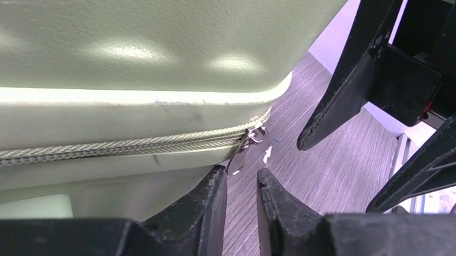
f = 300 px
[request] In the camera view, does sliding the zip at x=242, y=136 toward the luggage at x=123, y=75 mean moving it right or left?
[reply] left
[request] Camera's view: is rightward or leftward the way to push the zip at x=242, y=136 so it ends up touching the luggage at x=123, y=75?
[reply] leftward
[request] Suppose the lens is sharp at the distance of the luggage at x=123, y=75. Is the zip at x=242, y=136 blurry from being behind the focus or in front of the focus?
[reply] behind the focus
